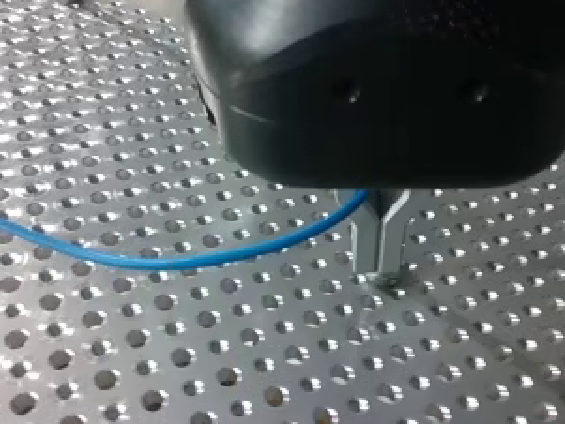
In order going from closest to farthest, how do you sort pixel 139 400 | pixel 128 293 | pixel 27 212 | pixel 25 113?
pixel 139 400
pixel 128 293
pixel 27 212
pixel 25 113

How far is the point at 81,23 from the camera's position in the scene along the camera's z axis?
0.41 m

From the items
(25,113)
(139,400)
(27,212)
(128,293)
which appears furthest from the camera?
(25,113)

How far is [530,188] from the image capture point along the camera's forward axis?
32.2 cm

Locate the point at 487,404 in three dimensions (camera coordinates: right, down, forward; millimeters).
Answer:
(82, 77, 221)

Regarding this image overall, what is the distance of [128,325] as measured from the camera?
9.33 inches

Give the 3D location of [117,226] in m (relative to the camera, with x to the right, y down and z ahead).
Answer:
(-0.077, 0.007, 0.276)

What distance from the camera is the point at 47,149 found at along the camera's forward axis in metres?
0.31

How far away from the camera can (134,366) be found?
22.4 cm

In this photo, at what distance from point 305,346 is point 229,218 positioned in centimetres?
8.4

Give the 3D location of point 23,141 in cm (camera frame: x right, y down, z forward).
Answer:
(-13.6, -3.7, 31.6)

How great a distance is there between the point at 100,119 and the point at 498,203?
0.750 ft

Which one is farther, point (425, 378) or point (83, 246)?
point (83, 246)

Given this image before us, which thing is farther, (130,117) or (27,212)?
(130,117)

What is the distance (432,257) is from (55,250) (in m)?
0.17

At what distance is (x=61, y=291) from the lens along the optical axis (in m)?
0.25

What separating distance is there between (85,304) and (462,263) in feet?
0.57

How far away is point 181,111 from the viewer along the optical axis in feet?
1.14

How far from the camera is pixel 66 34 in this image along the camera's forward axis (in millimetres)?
396

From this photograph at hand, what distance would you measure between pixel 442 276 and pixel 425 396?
0.07 metres

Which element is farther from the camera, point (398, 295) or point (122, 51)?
point (122, 51)

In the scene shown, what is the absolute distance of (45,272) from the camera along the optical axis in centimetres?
25.5

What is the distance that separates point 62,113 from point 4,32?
10.1 cm
